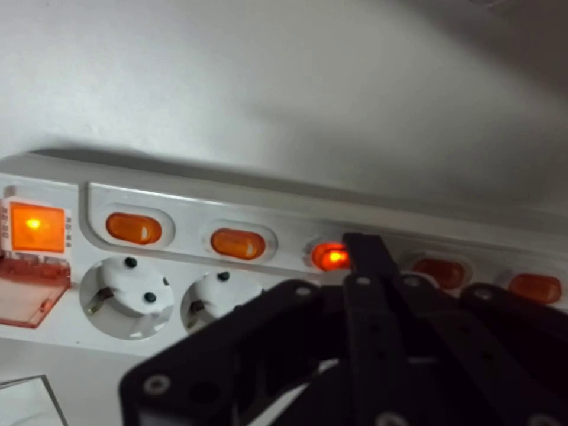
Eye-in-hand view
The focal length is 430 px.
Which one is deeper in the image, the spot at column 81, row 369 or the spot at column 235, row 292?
The spot at column 81, row 369 is further away.
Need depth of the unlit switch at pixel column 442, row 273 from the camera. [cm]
I'd estimate 18.2cm.
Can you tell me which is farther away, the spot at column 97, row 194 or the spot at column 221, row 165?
Farther: the spot at column 221, row 165
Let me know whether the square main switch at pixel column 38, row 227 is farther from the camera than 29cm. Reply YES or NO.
NO
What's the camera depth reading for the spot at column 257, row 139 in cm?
It's 19.9cm away.
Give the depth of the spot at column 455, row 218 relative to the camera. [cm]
It's roughly 20.7cm from the lens.
